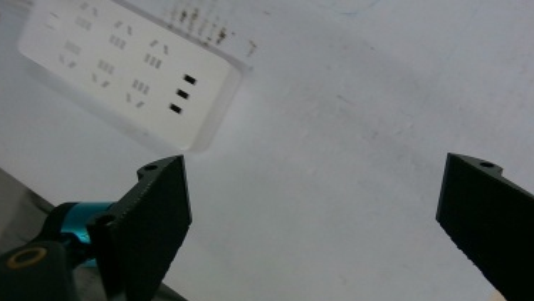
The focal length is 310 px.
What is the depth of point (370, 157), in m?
0.263
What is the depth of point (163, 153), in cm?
30.4
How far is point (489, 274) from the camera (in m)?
0.083
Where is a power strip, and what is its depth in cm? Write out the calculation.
Pixel: (158, 79)
Edge pixels: (105, 103), (148, 21)
Size in pixels = √((148 - 105)² + (103 - 21)²) = 93 px
True size ≈ 8.4 cm
Distance = focal length · true size / size in pixels = 310 · 8.4 / 93 = 28.0 cm
